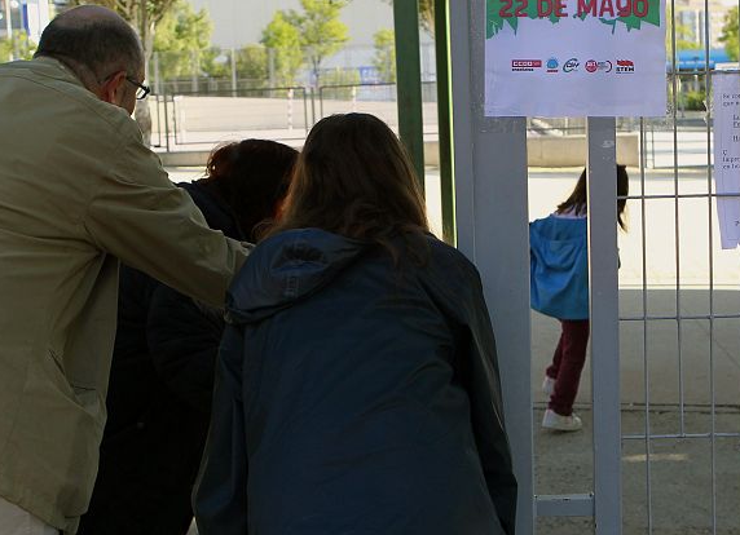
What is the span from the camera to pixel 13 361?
2.29 meters

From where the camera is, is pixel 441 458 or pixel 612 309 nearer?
pixel 441 458

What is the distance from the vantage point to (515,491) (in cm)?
233

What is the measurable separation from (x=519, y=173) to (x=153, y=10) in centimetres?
2139

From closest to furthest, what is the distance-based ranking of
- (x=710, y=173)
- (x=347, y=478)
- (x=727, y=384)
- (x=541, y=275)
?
(x=347, y=478) < (x=710, y=173) < (x=541, y=275) < (x=727, y=384)

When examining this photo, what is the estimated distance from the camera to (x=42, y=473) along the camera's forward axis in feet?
7.61

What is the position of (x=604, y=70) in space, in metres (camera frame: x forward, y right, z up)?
(2.69, 0.53, 0.45)

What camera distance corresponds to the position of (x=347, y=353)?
211 cm

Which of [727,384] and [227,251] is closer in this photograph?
[227,251]

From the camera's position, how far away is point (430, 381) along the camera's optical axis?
214 centimetres

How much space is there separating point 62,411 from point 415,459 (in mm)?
725

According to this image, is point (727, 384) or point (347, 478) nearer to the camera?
point (347, 478)

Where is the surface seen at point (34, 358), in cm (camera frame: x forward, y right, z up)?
(232, -64, -17)

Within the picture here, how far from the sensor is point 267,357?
7.12 feet

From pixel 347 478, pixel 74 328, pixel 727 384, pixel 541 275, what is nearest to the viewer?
pixel 347 478

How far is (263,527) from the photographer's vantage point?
2134 millimetres

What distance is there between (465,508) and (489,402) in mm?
247

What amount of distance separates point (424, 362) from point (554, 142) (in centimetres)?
1131

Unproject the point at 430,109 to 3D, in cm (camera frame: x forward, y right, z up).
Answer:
(2621, 131, 346)

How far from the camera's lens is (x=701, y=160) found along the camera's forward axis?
308 cm

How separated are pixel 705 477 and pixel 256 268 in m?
3.90

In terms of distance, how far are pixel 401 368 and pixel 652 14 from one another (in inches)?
43.3

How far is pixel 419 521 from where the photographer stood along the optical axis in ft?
6.69
